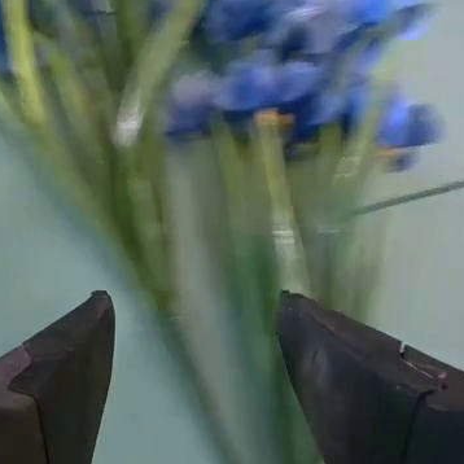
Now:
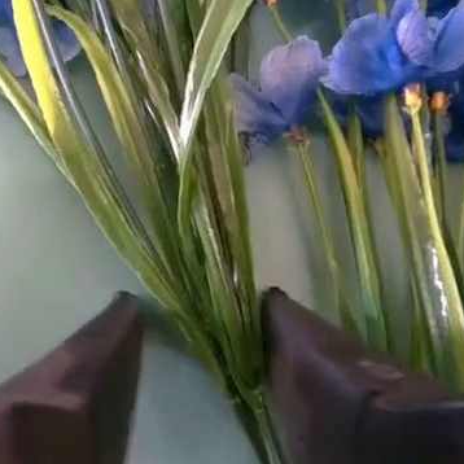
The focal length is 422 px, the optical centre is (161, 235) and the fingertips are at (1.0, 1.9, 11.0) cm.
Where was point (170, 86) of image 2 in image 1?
[113, 96]
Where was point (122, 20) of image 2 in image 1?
[80, 46]
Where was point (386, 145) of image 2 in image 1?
[252, 143]
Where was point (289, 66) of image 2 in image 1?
[194, 89]
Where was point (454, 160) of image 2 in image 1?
[294, 158]
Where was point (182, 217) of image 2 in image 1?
[125, 184]
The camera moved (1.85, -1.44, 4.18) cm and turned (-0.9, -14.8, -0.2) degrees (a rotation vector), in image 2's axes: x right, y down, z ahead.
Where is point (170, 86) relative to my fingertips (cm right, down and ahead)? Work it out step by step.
In image 1: (113, 96)
Lens distortion: small
Corrected for the turn = (113, 96) rotated by (0.9, 14.8, 0.2) degrees = (223, 88)
Parallax in x = 223 − 170 = 53 px
Pixels from centre = 223 − 161 = 62 px
Depth = (focal length × move right − pixels from centre × move ahead) / parallax = (422 × 1.85 − 62 × 4.18) / 53 = (780.7 − 259.16) / 53 = 521.54 / 53 = 9.8 cm
Right of the camera = (x − centre x) × depth / focal length = (170 − 161) × 9.8 / 422 = 0.2 cm
Down from the camera = (y − centre y) × depth / focal length = (86 − 235) × 9.8 / 422 = -3.5 cm
From the fingertips = (right, down, depth) − fingertips = (0.2, -3.5, 9.8) − (1.0, 1.9, 11.0) = (-0.8, -5.4, -1.2) cm
Would the fingertips close on that exact spot? no
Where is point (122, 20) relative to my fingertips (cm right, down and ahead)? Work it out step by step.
In image 1: (80, 46)
Lens distortion: small
Corrected for the turn = (80, 46) rotated by (0.9, 14.8, 0.2) degrees = (191, 41)
Parallax in x = 191 − 122 = 69 px
Pixels from centre = 191 − 161 = 30 px
Depth = (focal length × move right − pixels from centre × move ahead) / parallax = (422 × 1.85 − 30 × 4.18) / 69 = (780.7 − 125.4) / 69 = 655.3 / 69 = 9.5 cm
Right of the camera = (x − centre x) × depth / focal length = (122 − 161) × 9.5 / 422 = -0.9 cm
Down from the camera = (y − centre y) × depth / focal length = (20 − 235) × 9.5 / 422 = -4.8 cm
From the fingertips = (right, down, depth) − fingertips = (-0.9, -4.8, 9.5) − (1.0, 1.9, 11.0) = (-1.9, -6.7, -1.5) cm
Would the fingertips close on that exact spot? no
